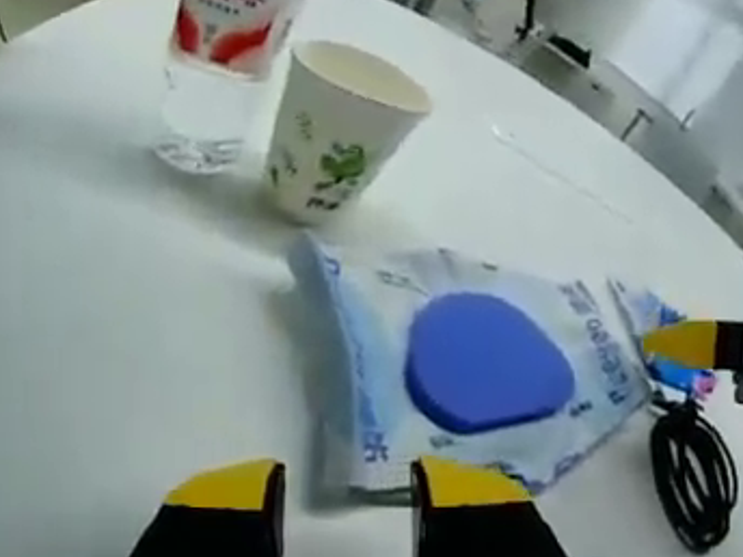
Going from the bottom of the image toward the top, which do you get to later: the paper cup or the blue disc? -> the paper cup
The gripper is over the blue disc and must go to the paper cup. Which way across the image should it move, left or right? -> left
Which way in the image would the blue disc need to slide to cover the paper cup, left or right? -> left
